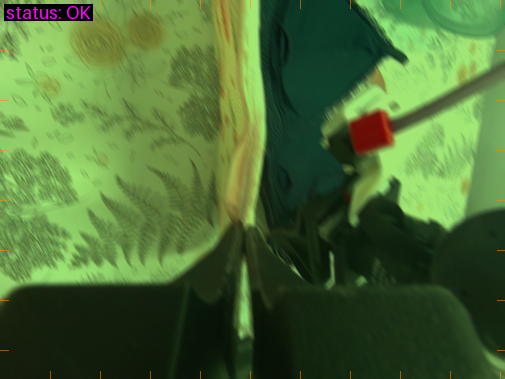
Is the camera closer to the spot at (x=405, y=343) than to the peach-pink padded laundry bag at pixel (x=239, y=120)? yes
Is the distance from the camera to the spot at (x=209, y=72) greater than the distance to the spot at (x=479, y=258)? yes
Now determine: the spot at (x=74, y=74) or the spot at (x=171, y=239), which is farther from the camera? the spot at (x=171, y=239)
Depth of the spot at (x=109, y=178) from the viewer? 10.6 in
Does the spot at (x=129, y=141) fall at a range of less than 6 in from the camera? no
